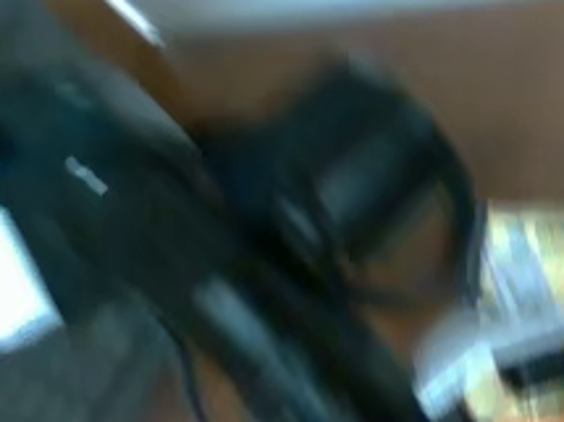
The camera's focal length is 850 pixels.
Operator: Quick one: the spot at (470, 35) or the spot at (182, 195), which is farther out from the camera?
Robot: the spot at (470, 35)
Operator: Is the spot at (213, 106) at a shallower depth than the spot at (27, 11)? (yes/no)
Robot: no
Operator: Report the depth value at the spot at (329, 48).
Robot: about 32.5 in
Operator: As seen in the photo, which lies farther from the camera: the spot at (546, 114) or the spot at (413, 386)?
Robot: the spot at (546, 114)
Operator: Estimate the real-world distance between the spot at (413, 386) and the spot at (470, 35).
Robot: about 17.1 in
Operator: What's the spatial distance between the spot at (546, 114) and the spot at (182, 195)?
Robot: about 15.2 in
